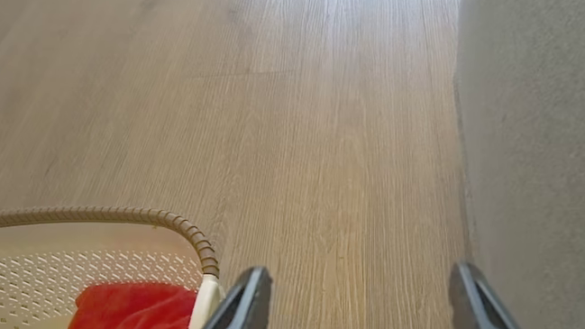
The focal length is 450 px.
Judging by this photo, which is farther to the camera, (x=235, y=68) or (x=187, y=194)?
(x=235, y=68)

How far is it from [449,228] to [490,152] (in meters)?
0.213

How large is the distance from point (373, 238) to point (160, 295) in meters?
0.211

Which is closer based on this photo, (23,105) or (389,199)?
(389,199)

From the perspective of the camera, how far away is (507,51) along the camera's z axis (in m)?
0.228

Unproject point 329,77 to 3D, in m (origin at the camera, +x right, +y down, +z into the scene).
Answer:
(0.053, -0.119, 0.634)

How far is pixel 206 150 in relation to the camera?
1.945ft

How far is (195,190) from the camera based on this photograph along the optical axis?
1.828 feet

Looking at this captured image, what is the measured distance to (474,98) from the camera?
0.299 meters

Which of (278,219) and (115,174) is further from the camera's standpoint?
(115,174)

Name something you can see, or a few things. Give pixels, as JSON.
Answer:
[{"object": "basket", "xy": [50, 220]}]

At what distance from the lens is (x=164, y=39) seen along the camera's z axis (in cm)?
77.6

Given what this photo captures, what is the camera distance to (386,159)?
524mm

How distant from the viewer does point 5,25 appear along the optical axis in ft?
3.009

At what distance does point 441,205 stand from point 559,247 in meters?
0.316

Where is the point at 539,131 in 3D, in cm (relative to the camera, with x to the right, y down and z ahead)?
(10.7, -1.5, 18.3)

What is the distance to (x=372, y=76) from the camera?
61.9cm

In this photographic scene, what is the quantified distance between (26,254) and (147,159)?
253mm
